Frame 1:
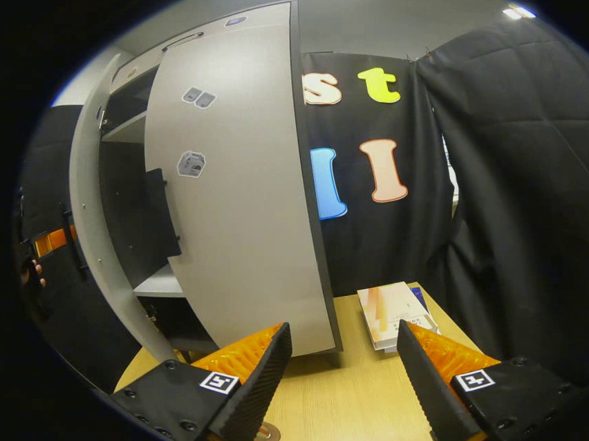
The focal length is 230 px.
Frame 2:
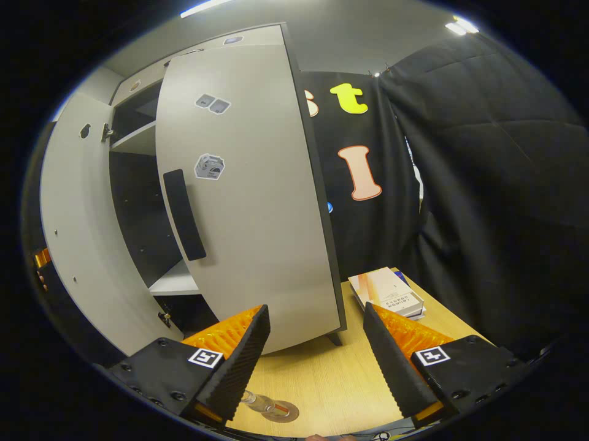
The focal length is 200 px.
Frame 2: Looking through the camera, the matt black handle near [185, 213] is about 11.1 inches away.
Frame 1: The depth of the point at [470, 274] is 26.8 inches.
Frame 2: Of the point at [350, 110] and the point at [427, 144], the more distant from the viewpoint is the point at [350, 110].
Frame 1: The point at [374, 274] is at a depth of 34.8 inches.
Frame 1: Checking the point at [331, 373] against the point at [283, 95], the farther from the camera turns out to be the point at [331, 373].
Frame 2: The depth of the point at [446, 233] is 27.9 inches.
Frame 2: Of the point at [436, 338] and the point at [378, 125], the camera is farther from the point at [378, 125].
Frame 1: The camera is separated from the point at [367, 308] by 23.0 inches.
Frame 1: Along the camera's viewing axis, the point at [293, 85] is 11.4 inches out.
